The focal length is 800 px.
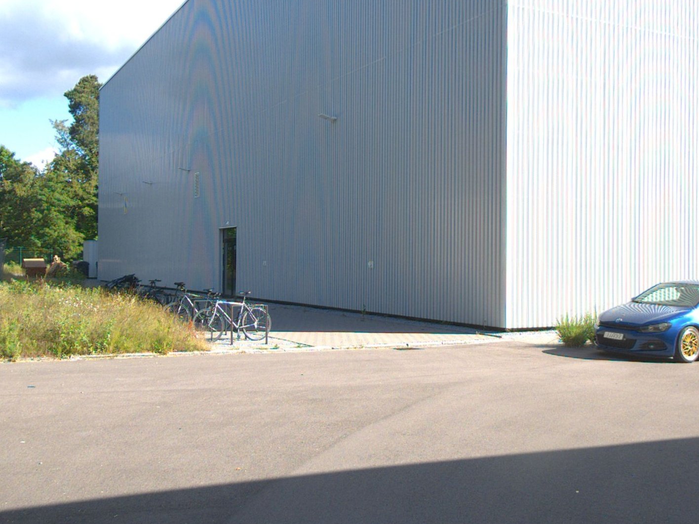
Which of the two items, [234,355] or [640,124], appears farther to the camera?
[640,124]

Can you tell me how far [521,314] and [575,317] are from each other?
66.9 inches

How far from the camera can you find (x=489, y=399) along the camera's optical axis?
9144 mm

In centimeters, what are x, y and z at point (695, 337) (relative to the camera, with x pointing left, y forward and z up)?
(-607, 1422, -127)

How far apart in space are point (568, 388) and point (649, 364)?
3.88 meters

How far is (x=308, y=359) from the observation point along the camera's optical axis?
1305 cm

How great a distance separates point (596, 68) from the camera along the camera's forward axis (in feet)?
64.3

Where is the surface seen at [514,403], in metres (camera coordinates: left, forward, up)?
(-1.85, 9.04, -1.51)

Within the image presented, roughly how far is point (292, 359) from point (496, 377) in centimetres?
359

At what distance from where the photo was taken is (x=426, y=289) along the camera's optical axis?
69.7ft

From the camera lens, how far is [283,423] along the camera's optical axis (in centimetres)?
772

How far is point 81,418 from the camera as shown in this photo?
761cm

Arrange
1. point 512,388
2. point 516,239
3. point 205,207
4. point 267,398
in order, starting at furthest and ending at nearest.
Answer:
point 205,207
point 516,239
point 512,388
point 267,398

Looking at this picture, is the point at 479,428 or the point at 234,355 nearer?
the point at 479,428

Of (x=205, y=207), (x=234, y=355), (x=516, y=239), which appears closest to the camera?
(x=234, y=355)

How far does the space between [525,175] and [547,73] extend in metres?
2.43

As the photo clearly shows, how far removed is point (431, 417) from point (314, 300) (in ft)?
63.6

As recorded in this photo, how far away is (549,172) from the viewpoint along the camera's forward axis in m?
18.9

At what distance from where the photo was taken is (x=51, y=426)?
23.4ft

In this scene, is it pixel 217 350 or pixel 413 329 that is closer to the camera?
pixel 217 350

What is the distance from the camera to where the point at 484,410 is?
28.1 feet

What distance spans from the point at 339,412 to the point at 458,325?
12327 millimetres

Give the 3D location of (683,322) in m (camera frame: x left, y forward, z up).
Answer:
(-5.79, 14.02, -1.00)
